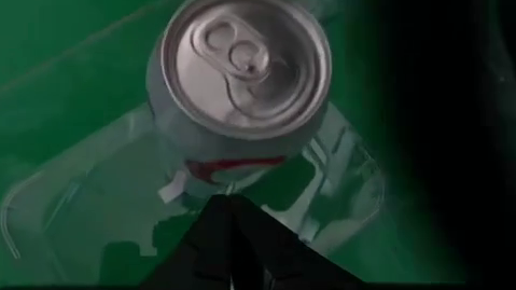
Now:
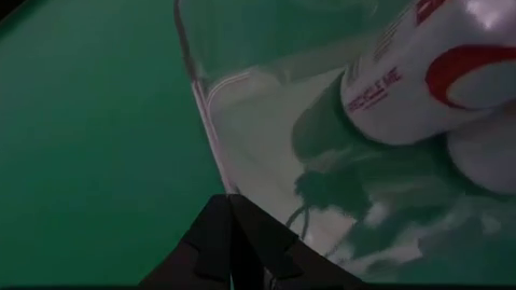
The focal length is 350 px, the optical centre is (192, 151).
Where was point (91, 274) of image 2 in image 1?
out of view
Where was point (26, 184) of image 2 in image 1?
out of view
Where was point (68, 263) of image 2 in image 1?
out of view
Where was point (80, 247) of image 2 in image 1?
out of view
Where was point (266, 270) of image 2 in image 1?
on the gripper
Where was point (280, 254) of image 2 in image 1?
on the gripper
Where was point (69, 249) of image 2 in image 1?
out of view
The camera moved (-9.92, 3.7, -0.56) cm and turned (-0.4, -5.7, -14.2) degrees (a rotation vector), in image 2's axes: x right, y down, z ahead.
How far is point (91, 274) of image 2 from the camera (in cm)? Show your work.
Same point in image 1: out of view, so can't triangulate
Estimated depth ≈ 22.4 cm
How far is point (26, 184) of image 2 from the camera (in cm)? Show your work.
Same point in image 1: out of view, so can't triangulate
Estimated depth ≈ 23.6 cm
